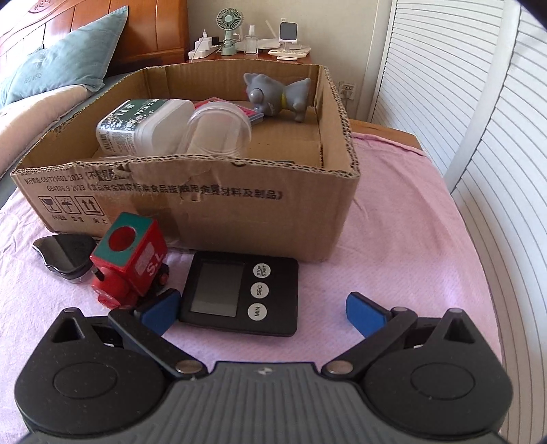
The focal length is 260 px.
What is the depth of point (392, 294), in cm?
15.5
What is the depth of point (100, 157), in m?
0.222
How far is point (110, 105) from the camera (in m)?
0.234
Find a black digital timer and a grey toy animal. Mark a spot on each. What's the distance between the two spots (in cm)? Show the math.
Black digital timer: at (243, 293), depth ≈ 14.8 cm
Grey toy animal: at (268, 94), depth ≈ 24.1 cm
Difference in the image plane ≈ 18.4 cm
Depth difference = 24.1 − 14.8 = 9.3 cm
Distance = √(difference in the image plane² + depth difference²) = √(18.4² + 9.3²) = 20.6 cm
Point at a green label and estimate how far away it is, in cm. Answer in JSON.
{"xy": [132, 113], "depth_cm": 19.1}
